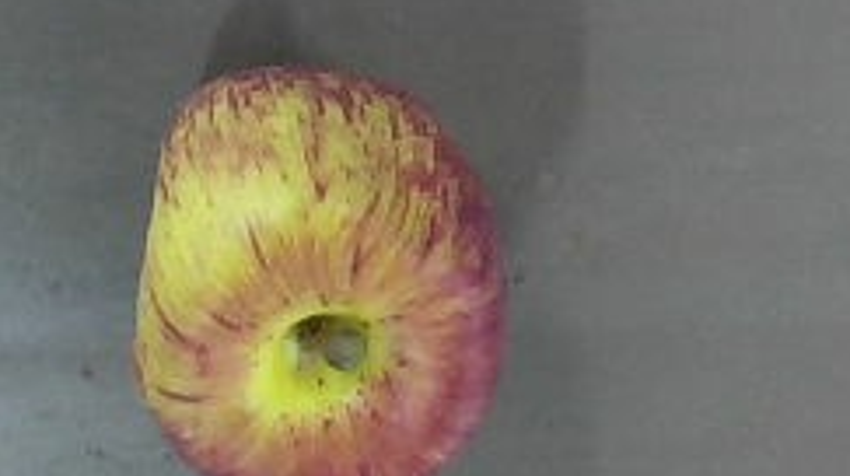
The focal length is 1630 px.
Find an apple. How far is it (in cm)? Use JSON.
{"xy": [323, 295], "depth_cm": 25.4}
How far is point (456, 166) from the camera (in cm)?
27.0
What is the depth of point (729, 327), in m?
0.327
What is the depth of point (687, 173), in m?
0.319
